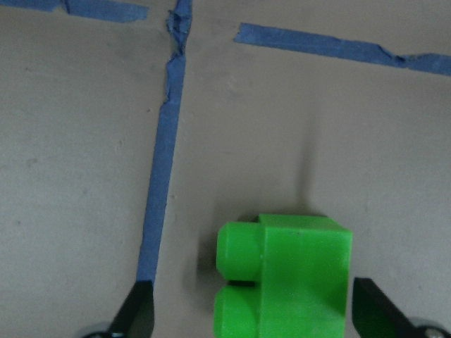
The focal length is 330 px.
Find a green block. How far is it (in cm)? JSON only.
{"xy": [294, 257], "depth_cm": 14.0}
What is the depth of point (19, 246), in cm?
17.3
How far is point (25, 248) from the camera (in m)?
0.173
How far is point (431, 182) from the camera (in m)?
0.172
